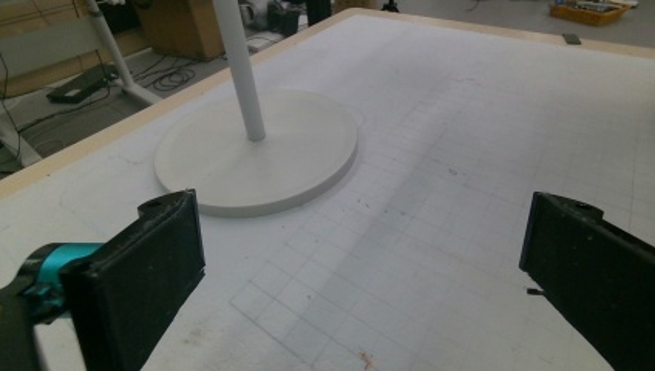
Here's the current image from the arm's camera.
> How far is the surface at (391, 217) away from the surface at (302, 186) (centimetres)? Return JSON.
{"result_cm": 8.2}
> Range to the surface at (391, 217) (centimetres)? Return JSON.
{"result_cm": 28.0}
> Which is closer: the surface at (302, 186), the surface at (132, 136)? Return JSON.
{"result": "surface at (302, 186)"}
> Compute the depth of the surface at (99, 252) in camera coordinates. [centimetres] Return JSON.
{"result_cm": 6.2}
> So how far away from us is the surface at (159, 240) in this picture (centimetres)? Return JSON.
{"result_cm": 7.5}
> how far away is the surface at (450, 44) from the camera in this shot
[centimetres] Return JSON.
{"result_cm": 54.9}
